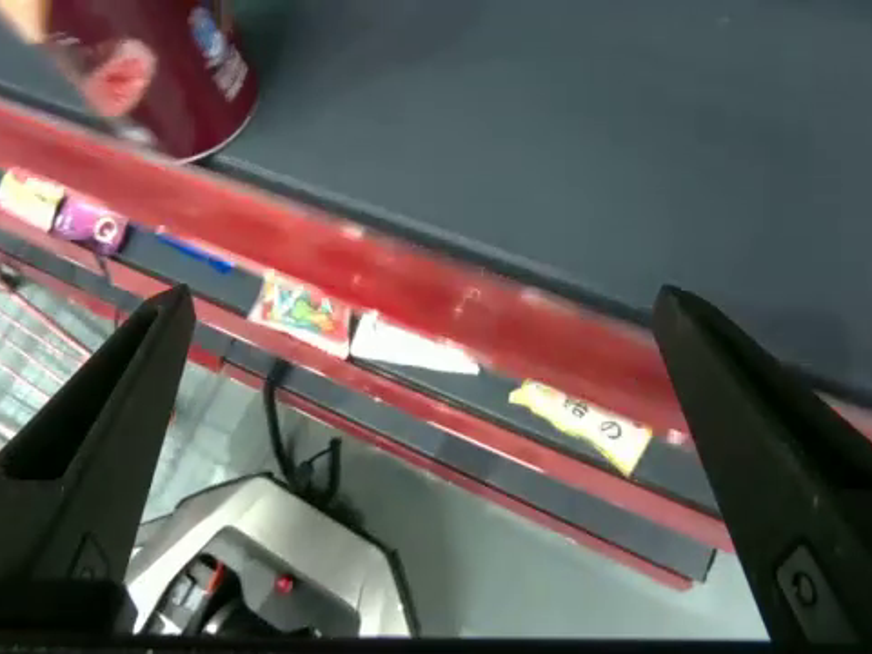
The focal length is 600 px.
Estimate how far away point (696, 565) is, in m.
0.89
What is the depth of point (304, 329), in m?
0.67
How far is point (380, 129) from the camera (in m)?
0.24
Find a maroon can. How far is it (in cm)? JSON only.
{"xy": [148, 51], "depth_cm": 20.1}
